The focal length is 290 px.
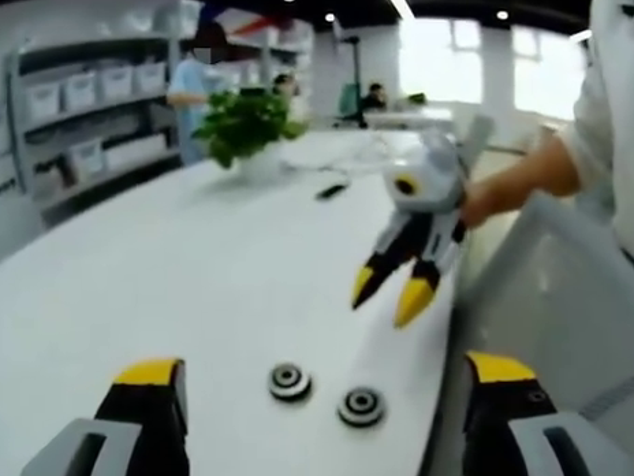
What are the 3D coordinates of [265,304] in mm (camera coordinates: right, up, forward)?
(-71, -92, 393)

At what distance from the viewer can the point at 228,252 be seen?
53.1cm

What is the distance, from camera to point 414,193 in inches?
11.22

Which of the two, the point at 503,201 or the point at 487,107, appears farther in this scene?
the point at 487,107

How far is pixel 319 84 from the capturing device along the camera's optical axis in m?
4.806

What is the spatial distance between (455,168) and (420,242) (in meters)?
0.097

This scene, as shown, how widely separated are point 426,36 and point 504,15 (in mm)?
1513

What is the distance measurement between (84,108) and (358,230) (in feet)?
6.937

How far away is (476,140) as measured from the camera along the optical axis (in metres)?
0.848

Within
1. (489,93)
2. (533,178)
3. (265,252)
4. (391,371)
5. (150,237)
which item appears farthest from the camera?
(489,93)

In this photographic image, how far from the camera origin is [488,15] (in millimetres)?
3191

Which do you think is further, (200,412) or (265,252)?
(265,252)

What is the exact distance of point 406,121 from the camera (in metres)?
3.093

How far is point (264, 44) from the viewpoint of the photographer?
3.009 meters

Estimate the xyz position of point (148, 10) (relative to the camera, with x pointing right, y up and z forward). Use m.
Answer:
(-1.446, 1.904, 1.580)

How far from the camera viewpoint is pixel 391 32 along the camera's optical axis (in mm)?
4120

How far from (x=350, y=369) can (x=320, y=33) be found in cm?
564.1

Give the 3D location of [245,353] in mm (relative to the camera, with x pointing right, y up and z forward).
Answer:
(-84, -135, 315)

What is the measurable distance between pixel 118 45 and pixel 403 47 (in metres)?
4.455

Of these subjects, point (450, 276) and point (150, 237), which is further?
point (150, 237)

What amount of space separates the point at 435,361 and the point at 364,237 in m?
0.302

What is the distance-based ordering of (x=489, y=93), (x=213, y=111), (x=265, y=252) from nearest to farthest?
(x=265, y=252)
(x=213, y=111)
(x=489, y=93)

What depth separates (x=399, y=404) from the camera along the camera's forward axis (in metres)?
0.242
